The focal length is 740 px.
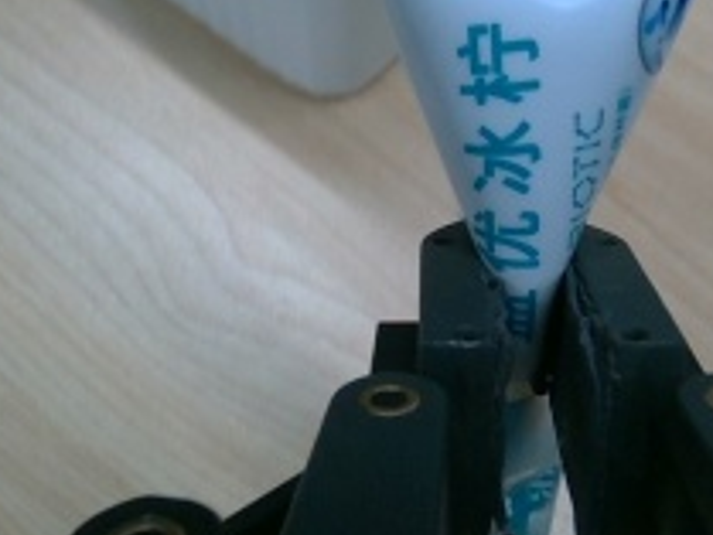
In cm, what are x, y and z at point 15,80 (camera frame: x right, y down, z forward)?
(-11.8, -6.6, 27.3)

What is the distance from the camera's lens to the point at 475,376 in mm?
75

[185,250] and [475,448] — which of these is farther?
[185,250]

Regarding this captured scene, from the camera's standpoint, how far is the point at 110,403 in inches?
9.34

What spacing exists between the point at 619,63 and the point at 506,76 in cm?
1.1

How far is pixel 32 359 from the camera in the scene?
241mm

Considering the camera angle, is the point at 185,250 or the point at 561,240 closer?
the point at 561,240

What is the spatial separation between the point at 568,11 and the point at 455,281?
1.34 inches

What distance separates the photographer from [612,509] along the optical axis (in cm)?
7.5

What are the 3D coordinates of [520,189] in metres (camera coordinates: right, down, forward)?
(0.017, -0.008, 0.077)

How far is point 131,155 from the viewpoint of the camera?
0.264 m

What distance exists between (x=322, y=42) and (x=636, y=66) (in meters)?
0.181

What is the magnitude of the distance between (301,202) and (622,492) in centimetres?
19.6

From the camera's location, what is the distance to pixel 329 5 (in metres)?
0.217

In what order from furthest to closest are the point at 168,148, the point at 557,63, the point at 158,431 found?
the point at 168,148
the point at 158,431
the point at 557,63

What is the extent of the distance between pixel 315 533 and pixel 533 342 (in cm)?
4.6

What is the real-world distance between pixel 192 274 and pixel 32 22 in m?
0.115

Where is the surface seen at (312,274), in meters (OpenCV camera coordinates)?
(-0.014, 0.002, 0.252)

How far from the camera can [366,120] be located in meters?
0.271

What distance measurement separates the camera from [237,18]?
25.2 centimetres

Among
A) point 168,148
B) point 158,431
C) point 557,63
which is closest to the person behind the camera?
point 557,63

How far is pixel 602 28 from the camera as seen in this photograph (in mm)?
64

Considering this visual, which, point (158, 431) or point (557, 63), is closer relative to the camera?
point (557, 63)
